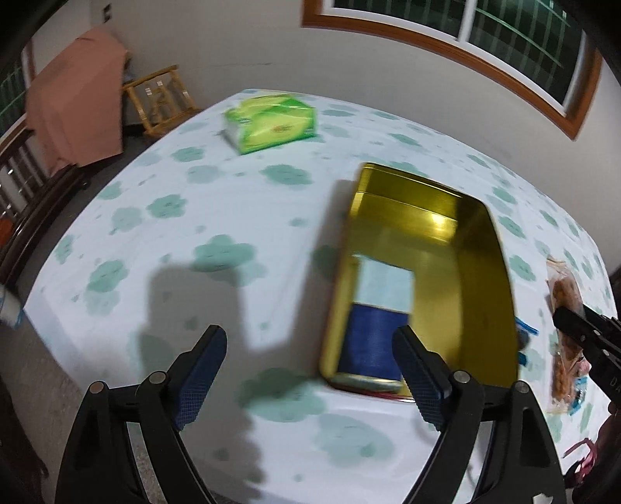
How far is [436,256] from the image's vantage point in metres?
0.25

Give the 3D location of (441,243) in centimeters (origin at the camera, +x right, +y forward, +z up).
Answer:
(16.1, 25.9, 2.5)

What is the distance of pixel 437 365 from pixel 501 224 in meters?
0.36

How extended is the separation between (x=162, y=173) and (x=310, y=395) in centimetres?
36.7

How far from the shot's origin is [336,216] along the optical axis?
0.27 m

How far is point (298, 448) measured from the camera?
0.14 m

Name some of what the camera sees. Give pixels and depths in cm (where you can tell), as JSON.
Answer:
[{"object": "pale blue packet", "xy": [386, 285], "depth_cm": 20.2}, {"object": "pink draped cloth", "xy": [78, 105]}, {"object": "wooden chair", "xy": [159, 101], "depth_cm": 104.7}, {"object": "gold tin", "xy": [477, 279], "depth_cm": 23.3}, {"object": "dark blue packet", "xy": [373, 345], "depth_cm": 17.3}, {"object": "green tissue pack", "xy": [272, 122], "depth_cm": 31.5}]

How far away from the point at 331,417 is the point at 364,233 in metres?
0.19

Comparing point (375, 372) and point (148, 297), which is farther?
point (148, 297)

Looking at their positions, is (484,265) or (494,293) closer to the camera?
(494,293)

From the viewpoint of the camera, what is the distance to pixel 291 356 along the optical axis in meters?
0.18

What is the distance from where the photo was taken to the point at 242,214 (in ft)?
0.86

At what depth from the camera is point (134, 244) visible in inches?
9.14

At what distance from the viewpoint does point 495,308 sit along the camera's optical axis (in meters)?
0.19

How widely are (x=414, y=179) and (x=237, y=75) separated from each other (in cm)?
136.7

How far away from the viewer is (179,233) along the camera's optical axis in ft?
0.80

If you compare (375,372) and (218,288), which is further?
(218,288)

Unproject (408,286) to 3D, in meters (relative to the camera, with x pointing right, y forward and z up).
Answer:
(0.091, 0.204, -0.021)
